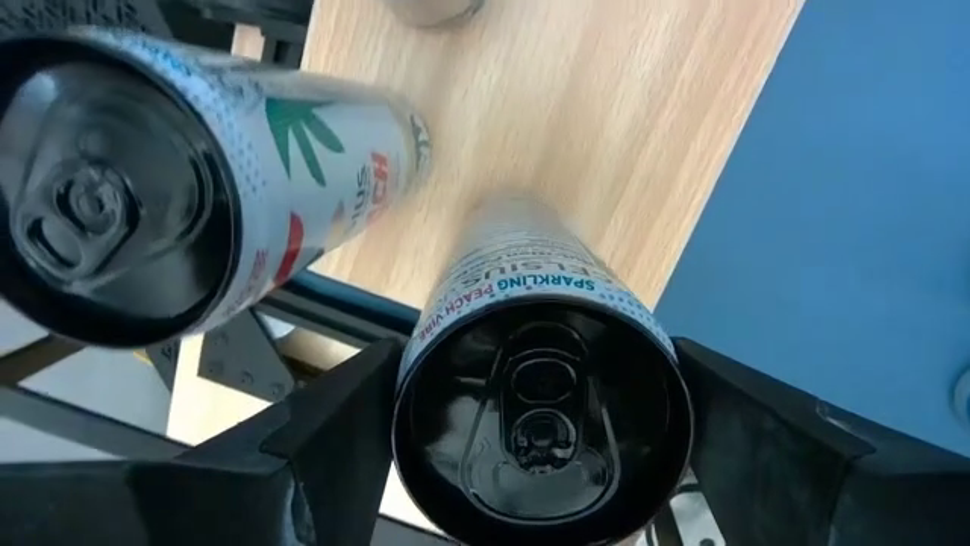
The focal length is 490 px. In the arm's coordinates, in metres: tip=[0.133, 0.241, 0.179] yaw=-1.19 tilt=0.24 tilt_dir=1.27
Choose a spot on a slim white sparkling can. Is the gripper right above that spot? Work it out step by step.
Slim white sparkling can: pixel (544, 410)
Going straight down, the gripper lands at: (534, 364)
Error right in the picture ≈ 0.004 m
Error up in the picture ≈ 0.000 m
Picture right, in the arm's axes = (cos(yaw), sin(yaw)) = (cos(-1.19), sin(-1.19)) = (0.372, -0.928)
Picture up, in the arm's axes = (-sin(yaw), cos(yaw)) = (0.928, 0.372)
Move = error right * picture right + error up * picture up = 0.004 * (0.372, -0.928) + 0.000 * (0.928, 0.372) = (0.001, -0.004) m
New position = tip + move = (0.133, 0.241) + (0.001, -0.004) = (0.134, 0.237) m
Distance to move = sqrt(0.001^2 + (-0.004)^2) = 0.004 m
Lined up (within 0.02 m)? 0.004 < 0.02, so yes
